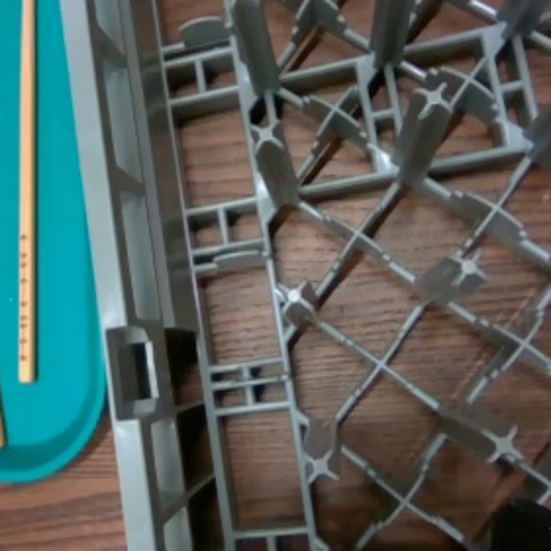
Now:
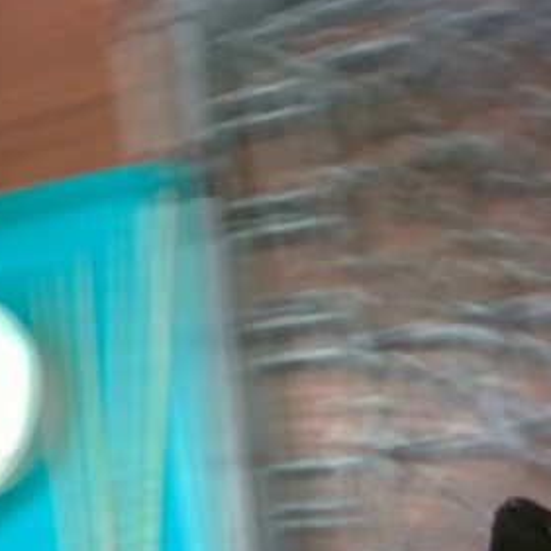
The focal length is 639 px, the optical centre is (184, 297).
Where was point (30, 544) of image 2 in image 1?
out of view
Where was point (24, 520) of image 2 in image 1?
out of view
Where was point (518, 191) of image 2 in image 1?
out of view
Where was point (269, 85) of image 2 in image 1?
out of view
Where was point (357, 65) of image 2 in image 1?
out of view
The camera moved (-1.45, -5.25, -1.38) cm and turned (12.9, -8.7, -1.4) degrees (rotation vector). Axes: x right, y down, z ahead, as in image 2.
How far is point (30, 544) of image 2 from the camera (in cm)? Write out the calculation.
Same point in image 1: out of view, so can't triangulate
Depth by eye ≈ 35.8 cm
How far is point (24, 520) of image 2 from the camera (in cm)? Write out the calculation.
Same point in image 1: out of view, so can't triangulate
Depth by eye ≈ 36.4 cm
